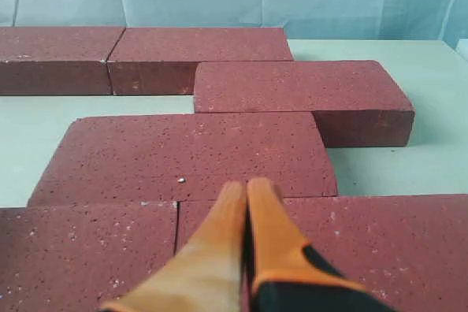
The horizontal offset in the image from the tool tip to the brick near (359, 107) is 11.7cm to the right.
Measured along the approach axis, the fingertips are short of the brick near (359, 107) by 27.7cm.
